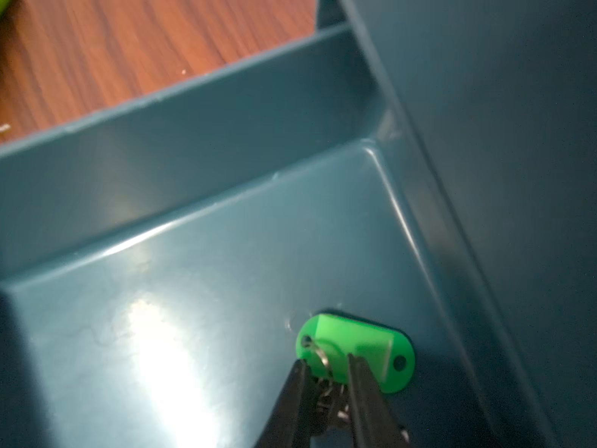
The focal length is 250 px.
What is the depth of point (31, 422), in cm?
9.4
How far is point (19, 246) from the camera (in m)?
0.084
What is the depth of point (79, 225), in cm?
8.8
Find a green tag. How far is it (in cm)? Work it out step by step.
Location: (340, 337)
Edges: (297, 339), (414, 367)
Size in pixels = sqrt((414 - 297)^2 + (367 - 339)^2) = 120 px
Actual size ≈ 4.9 cm
Distance from the camera = focal length * actual size / size in pixels = 250 * 4.9 / 120 = 10.2 cm
